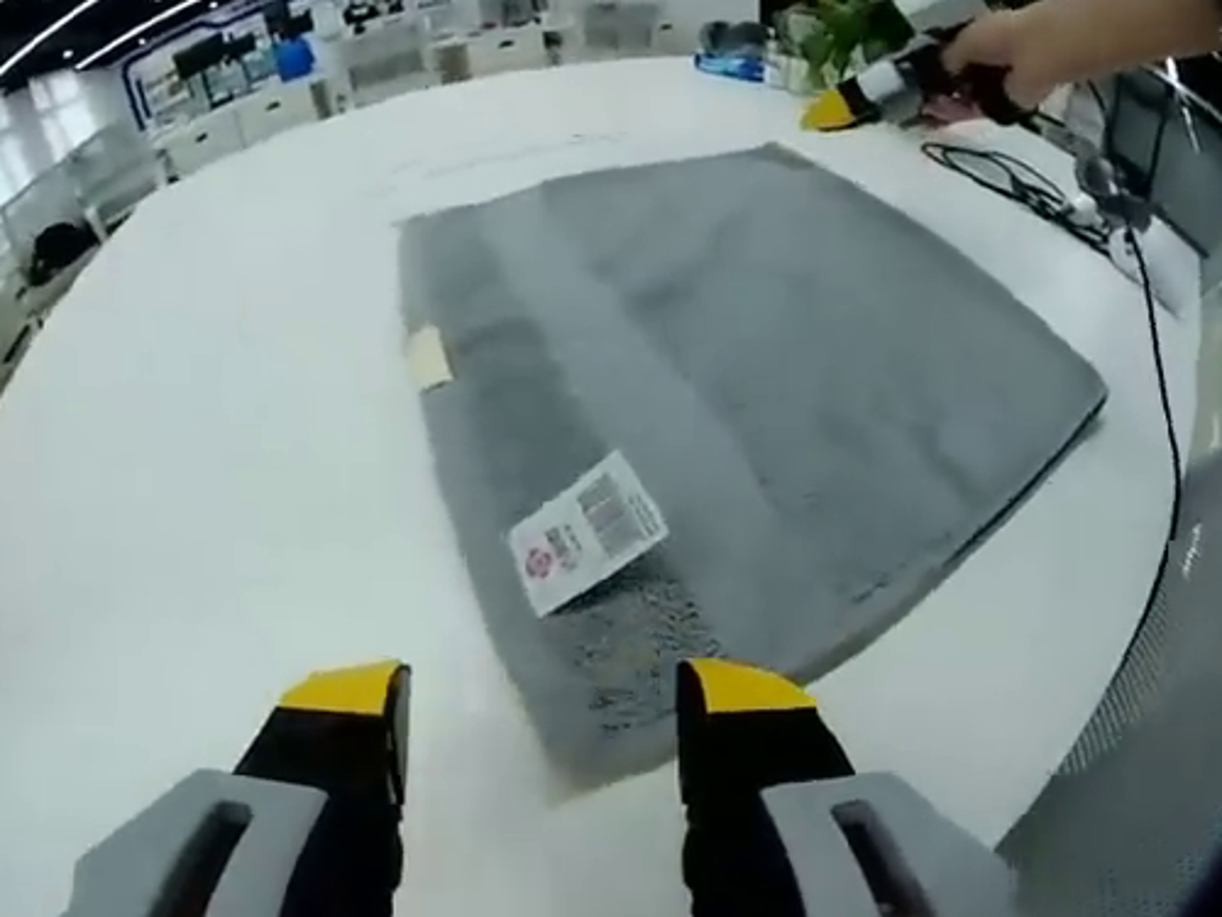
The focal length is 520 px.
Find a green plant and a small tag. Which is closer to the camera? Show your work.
Green plant: pixel (871, 37), depth ≈ 46.4 cm
Small tag: pixel (600, 522), depth ≈ 16.4 cm
Depths: 16.4 < 46.4
Closer to the camera: small tag
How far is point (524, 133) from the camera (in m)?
0.50
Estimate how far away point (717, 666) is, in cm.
10.1
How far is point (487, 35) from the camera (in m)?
2.04
